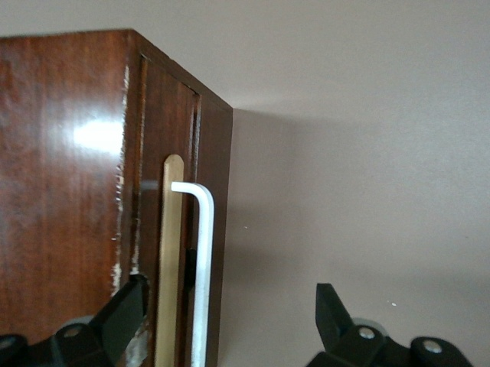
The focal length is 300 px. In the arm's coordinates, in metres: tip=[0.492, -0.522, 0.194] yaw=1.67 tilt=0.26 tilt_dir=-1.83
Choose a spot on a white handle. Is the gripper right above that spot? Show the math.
White handle: pixel (197, 190)
Going straight down, the gripper lands at: (279, 237)
Error right in the image ≈ -0.036 m
Error up in the image ≈ 0.060 m
Image right, in the arm's axes = (cos(yaw), sin(yaw)) = (cos(1.67), sin(1.67)) = (-0.099, 0.995)
Image up, in the arm's axes = (-sin(yaw), cos(yaw)) = (-0.995, -0.099)
Move = error right * image right + error up * image up = -0.036 * (-0.099, 0.995) + 0.060 * (-0.995, -0.099) = (-0.056, -0.042) m
New position = tip + move = (0.492, -0.522) + (-0.056, -0.042) = (0.436, -0.564) m
Length of the move = sqrt((-0.056)^2 + (-0.042)^2) = 0.070 m
Lined up (within 0.02 m)? 0.070 >= 0.02, so no
